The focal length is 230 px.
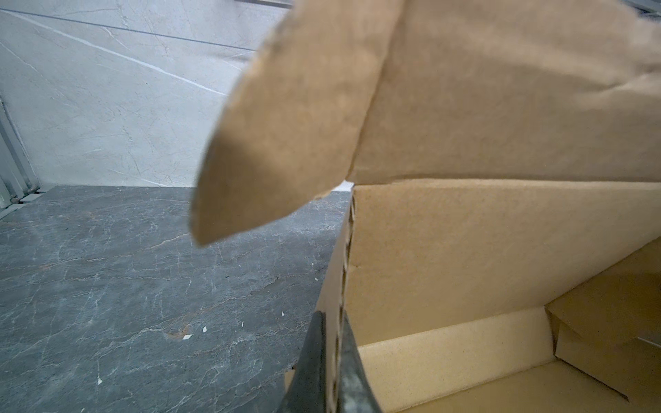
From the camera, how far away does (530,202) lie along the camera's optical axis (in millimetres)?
98

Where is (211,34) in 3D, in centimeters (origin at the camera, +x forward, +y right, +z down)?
(36.1, -18.5, -23.4)

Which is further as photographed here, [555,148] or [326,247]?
[326,247]

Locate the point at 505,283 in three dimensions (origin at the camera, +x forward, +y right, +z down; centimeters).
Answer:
(17.0, 12.9, 6.1)

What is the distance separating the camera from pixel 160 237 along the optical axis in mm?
310

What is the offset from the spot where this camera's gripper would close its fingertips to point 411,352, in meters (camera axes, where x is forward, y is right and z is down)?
(0.106, 0.072, 0.077)

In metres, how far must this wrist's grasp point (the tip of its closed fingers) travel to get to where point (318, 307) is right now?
0.01

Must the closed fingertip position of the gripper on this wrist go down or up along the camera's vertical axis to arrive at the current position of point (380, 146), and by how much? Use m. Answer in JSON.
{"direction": "up", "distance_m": 0.063}

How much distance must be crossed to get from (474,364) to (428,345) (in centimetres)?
5.0

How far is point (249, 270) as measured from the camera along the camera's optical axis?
28.4cm

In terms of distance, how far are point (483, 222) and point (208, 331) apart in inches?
9.54

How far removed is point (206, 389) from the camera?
7.15 inches

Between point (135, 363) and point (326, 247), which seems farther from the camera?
point (326, 247)

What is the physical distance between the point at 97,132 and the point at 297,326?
446 millimetres

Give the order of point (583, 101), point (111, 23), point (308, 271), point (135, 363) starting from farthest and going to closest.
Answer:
point (111, 23)
point (308, 271)
point (135, 363)
point (583, 101)

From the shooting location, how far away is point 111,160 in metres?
0.41

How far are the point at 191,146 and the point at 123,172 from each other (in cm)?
13.0

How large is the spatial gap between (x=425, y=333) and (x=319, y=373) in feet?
0.60

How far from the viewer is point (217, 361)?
0.651ft

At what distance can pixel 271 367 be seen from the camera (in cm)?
20.0

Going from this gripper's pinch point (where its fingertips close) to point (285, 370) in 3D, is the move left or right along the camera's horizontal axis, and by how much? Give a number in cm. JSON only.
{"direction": "left", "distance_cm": 3.8}

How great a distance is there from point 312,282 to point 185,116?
0.34m

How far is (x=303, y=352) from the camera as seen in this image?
0.07m

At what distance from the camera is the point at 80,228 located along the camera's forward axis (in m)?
0.30

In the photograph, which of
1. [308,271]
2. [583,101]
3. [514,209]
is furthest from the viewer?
[308,271]

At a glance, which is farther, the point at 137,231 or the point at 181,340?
the point at 137,231

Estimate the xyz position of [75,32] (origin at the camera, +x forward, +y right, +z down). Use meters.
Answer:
(0.328, -0.362, -0.216)
